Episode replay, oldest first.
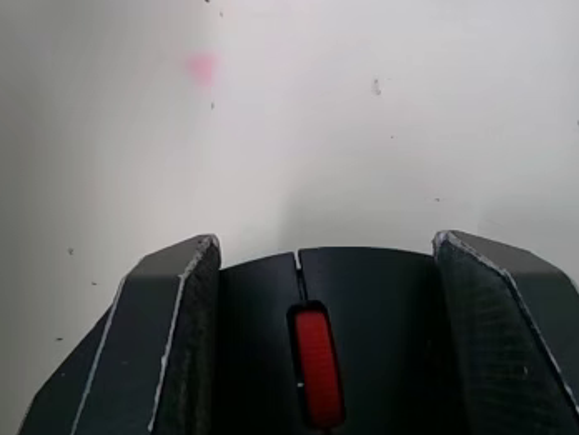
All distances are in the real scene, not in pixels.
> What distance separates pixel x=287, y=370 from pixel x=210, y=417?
12 mm
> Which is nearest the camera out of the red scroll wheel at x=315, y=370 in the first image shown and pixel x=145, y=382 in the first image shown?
pixel x=145, y=382 in the first image shown
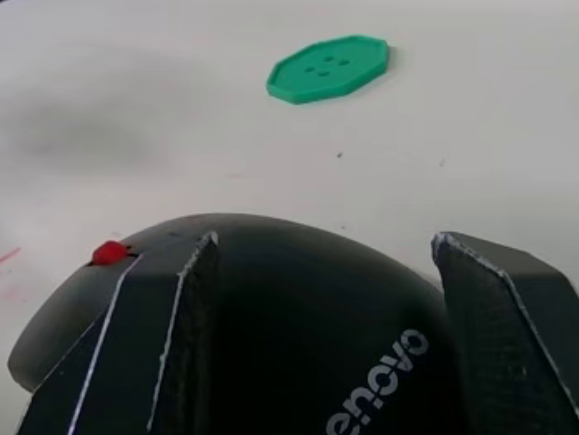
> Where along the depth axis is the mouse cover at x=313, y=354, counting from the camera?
95 mm
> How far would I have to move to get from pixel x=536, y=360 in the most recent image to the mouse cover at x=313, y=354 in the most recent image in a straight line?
35 mm
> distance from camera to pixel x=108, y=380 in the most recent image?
63 mm
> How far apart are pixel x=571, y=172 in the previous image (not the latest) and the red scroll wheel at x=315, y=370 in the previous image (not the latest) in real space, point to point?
65 mm
